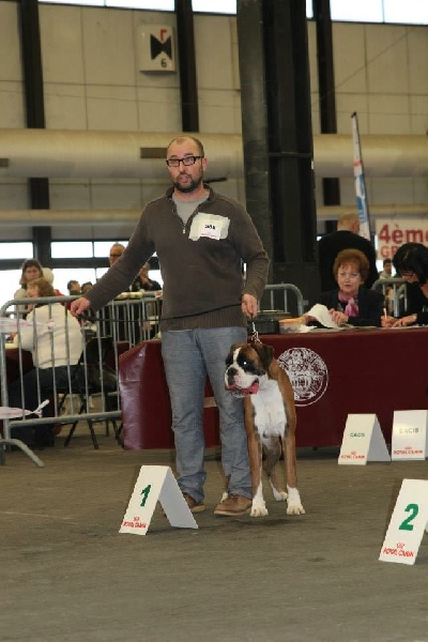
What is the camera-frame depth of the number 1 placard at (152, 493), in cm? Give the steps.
Edges: (119, 527), (198, 526)
Real size across the line of sight ~ 32.6 cm
Apparent size = sqrt((198 - 119)**2 + (527 - 526)**2) = 79 px
Focal length ~ 1930 px
Distance = focal length * real size / apparent size = 1930 * 32.6 / 79 = 796.4 cm
